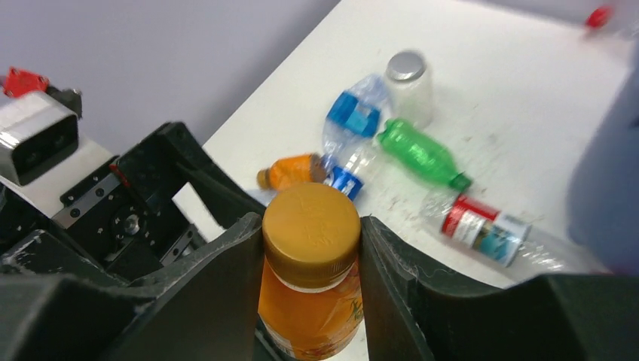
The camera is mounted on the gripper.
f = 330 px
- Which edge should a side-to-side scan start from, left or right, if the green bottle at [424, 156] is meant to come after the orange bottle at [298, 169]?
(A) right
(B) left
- B
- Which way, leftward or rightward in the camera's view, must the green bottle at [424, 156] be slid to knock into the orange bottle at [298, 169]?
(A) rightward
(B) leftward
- B
